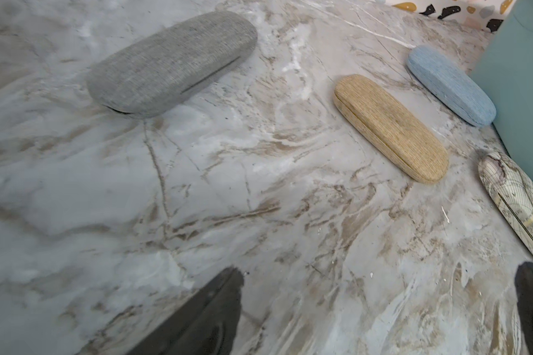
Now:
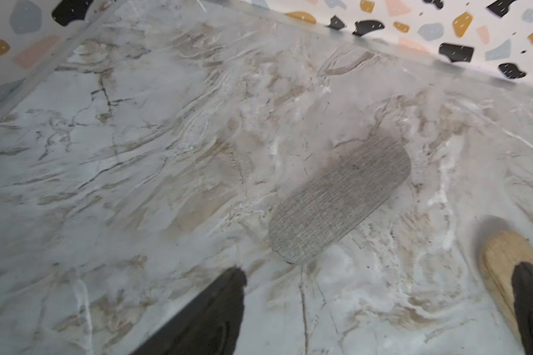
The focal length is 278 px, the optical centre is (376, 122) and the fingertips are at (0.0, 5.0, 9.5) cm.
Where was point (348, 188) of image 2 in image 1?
[186, 42]
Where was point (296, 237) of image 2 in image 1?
[126, 81]
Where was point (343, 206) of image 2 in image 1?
[183, 55]
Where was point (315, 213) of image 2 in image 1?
[148, 61]
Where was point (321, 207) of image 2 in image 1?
[154, 56]
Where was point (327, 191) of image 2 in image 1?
[160, 44]
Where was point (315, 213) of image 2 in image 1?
[148, 61]
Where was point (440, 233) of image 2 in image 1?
[297, 89]
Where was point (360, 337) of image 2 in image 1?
[225, 169]
